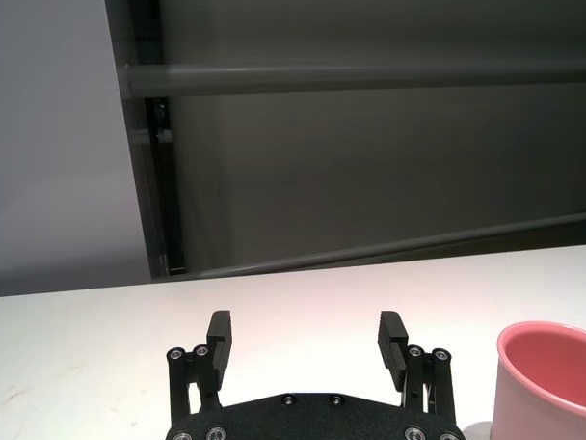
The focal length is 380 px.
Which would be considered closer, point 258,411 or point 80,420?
point 258,411

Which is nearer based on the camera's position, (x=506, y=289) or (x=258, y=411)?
(x=258, y=411)

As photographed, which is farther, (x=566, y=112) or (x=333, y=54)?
(x=566, y=112)

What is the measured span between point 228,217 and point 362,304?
0.545 m

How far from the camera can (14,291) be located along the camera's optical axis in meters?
0.456

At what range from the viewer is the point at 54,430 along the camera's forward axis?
0.817 feet

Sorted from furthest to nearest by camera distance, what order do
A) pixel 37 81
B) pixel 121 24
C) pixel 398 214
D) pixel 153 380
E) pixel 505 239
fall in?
pixel 505 239 → pixel 398 214 → pixel 121 24 → pixel 37 81 → pixel 153 380

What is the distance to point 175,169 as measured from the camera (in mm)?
839

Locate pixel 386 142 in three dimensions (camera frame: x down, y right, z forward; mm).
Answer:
(-190, 230, 930)

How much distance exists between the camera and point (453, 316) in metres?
0.366

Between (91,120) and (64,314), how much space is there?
8.28 inches

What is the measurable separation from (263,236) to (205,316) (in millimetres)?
549

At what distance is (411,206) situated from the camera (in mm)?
1013

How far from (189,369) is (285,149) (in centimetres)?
74.5

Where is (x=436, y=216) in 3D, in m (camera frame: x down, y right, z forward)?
(-0.009, 0.396, 1.051)

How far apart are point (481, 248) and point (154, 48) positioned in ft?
3.255

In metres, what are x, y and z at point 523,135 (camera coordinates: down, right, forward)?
(-0.234, 0.639, 1.048)

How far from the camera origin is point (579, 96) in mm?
1062

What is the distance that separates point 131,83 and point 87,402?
42.3 cm

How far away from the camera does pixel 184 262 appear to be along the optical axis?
91.9 centimetres

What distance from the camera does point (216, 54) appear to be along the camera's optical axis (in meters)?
0.758

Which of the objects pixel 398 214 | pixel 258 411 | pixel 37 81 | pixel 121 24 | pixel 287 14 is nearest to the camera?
pixel 258 411

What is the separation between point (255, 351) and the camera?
32.4cm
